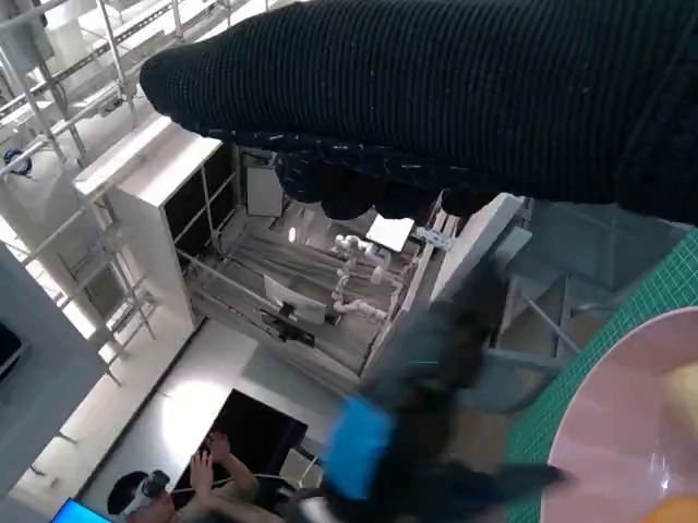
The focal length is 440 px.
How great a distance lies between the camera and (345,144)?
75 millimetres

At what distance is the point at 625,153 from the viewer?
0.200ft

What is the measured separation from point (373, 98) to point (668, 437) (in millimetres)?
339

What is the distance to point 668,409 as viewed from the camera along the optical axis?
0.293 metres

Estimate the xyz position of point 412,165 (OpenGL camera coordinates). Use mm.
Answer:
(11, 16, -74)

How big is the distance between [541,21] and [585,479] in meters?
0.334

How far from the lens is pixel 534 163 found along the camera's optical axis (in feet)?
0.217

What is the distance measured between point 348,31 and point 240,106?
0.071ft

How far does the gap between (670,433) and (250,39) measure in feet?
1.157

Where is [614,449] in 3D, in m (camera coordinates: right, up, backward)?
(0.187, -0.133, -0.306)

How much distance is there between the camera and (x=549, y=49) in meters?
0.061

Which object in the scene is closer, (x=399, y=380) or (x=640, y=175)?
(x=640, y=175)

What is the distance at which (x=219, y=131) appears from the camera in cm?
7.9

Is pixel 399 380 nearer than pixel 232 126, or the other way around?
pixel 232 126

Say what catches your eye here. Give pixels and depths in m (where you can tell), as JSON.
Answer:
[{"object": "glove", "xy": [458, 98], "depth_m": 0.065}, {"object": "person", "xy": [165, 491]}]

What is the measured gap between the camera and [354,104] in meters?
0.069

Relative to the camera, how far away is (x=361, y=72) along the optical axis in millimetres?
67
